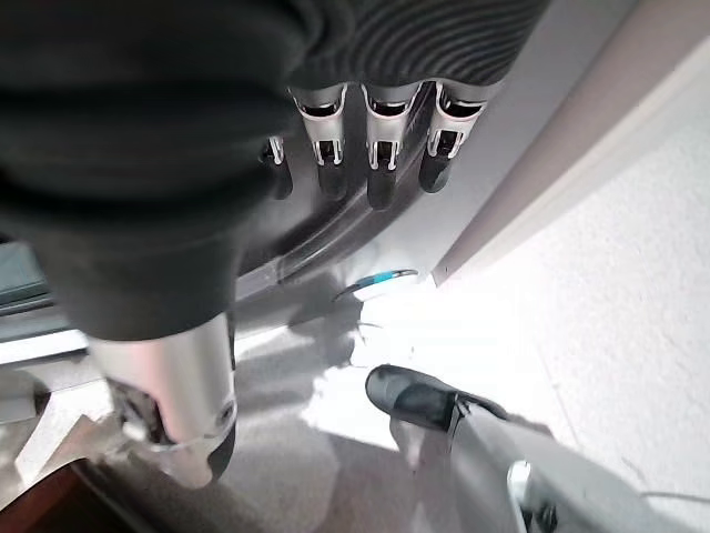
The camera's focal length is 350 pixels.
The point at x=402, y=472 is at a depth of 49.3 centimeters.
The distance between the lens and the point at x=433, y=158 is 14.5 centimeters.
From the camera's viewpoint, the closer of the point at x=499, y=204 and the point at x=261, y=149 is the point at x=261, y=149.
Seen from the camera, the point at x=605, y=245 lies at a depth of 51.7 centimeters.
